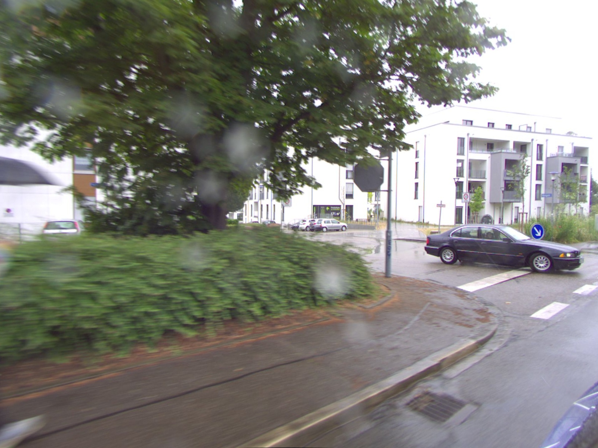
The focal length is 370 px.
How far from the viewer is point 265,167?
1001 centimetres

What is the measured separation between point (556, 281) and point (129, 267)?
32.4 feet

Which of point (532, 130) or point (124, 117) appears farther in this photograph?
point (532, 130)

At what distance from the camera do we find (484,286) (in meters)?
8.63

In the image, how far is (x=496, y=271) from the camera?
11.2 m

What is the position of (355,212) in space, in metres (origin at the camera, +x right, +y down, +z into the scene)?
(8.64, -1.65, 57.61)

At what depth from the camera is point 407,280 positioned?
9.23 meters

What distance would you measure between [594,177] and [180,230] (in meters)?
72.7

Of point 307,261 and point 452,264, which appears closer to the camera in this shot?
point 307,261

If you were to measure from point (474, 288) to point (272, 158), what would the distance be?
609 centimetres

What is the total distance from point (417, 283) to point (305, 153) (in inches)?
150

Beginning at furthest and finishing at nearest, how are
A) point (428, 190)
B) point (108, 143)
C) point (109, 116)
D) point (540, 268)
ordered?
point (428, 190) > point (540, 268) > point (108, 143) > point (109, 116)

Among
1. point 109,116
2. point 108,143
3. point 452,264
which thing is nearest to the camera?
point 109,116

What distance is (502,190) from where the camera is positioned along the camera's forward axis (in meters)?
52.0

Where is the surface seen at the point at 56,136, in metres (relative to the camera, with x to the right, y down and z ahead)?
(-5.27, -1.84, 7.89)

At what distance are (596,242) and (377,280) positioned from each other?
2039 cm

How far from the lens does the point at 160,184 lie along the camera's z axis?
6.22m

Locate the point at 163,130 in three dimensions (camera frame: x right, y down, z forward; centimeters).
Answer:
(-302, -200, 815)

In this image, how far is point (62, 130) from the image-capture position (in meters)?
7.58

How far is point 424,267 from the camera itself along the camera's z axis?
12002 mm

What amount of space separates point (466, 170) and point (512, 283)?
47.1 m

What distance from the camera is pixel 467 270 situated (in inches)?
444

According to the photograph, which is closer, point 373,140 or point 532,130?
point 373,140
